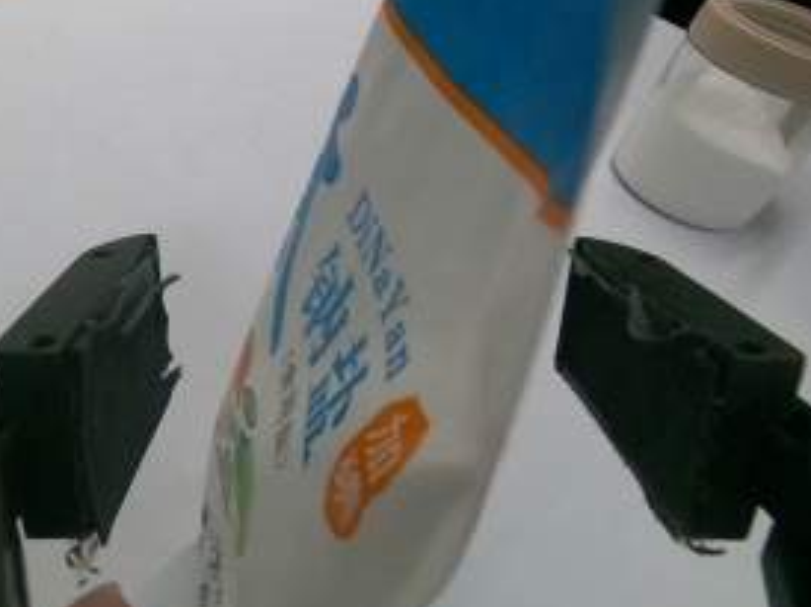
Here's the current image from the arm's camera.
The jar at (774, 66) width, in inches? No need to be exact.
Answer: 3 inches
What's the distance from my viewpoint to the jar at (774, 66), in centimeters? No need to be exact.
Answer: 27 centimeters
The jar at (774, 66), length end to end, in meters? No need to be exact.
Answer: 0.12 meters
